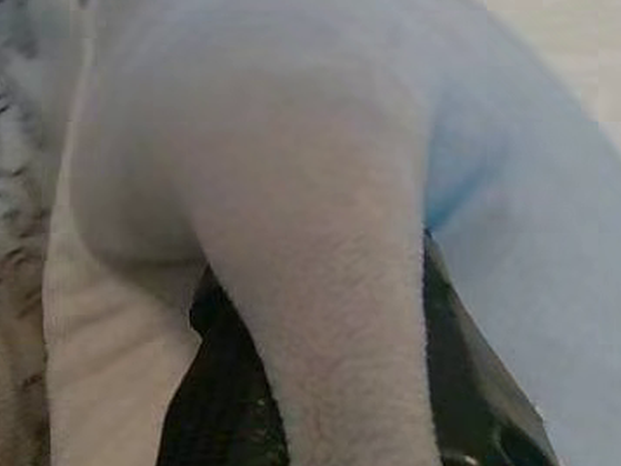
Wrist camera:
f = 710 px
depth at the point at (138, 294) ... 5.3 in
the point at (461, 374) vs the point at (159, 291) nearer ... the point at (461, 374)
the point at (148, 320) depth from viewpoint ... 5.1 in
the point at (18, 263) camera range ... 7.9 in
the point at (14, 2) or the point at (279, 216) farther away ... the point at (14, 2)
